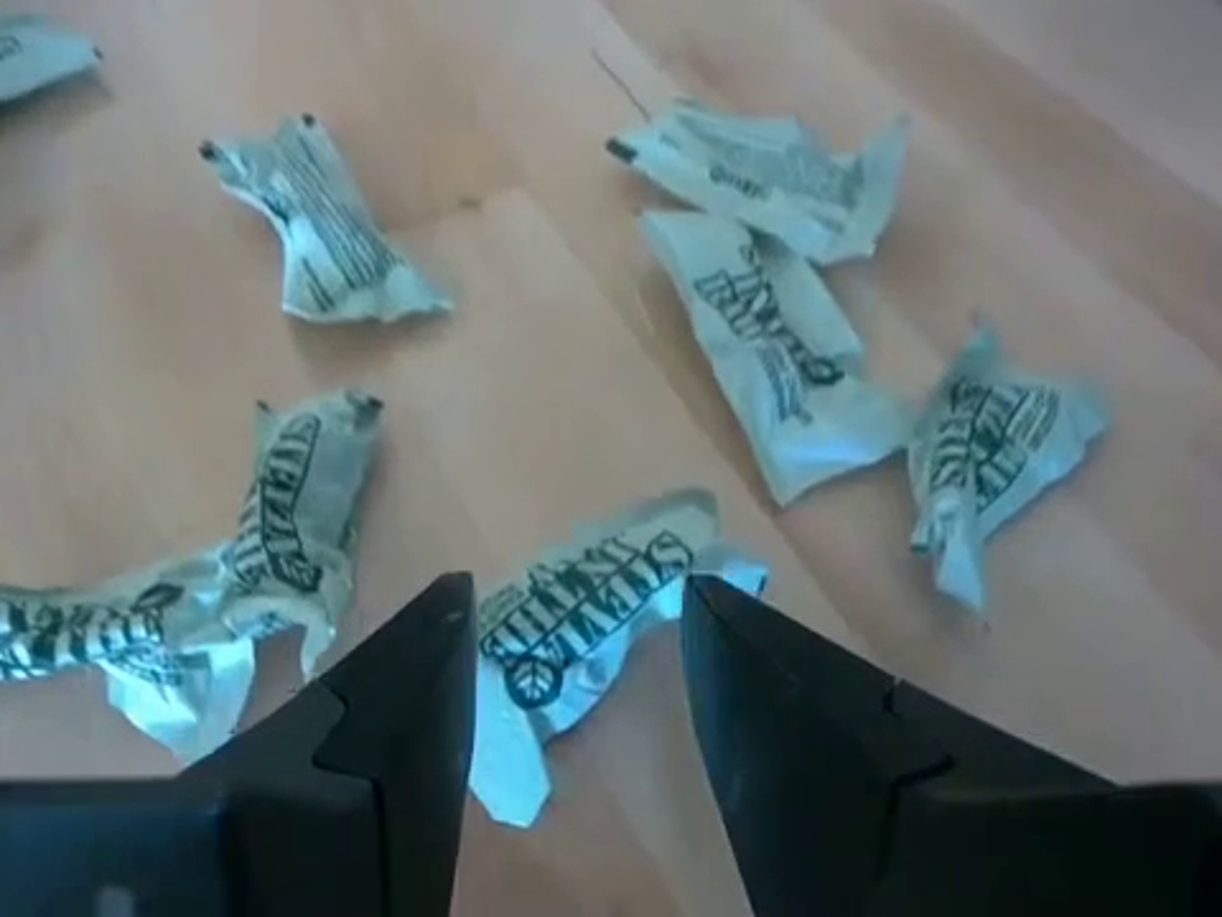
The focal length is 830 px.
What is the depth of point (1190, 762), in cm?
11.4
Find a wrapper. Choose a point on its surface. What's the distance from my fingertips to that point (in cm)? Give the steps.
Where the fingertips would meet: at (582, 610), depth ~ 11.0 cm
Wrapper: at (749, 166), depth ~ 16.4 cm
Ahead = object depth - fingertip depth = 16.4 - 11.0 = 5.4 cm
Right of the fingertips ~ 3.9 cm
Down from the fingertips ~ -7.9 cm
Total distance = sqrt(ahead**2 + right**2 + down**2) = sqrt(5.4**2 + 3.9**2 + (-7.9)**2) = 10.3 cm
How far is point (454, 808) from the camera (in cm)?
8.8
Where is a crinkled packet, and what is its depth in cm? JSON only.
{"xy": [355, 281], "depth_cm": 14.9}
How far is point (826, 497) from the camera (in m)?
0.134
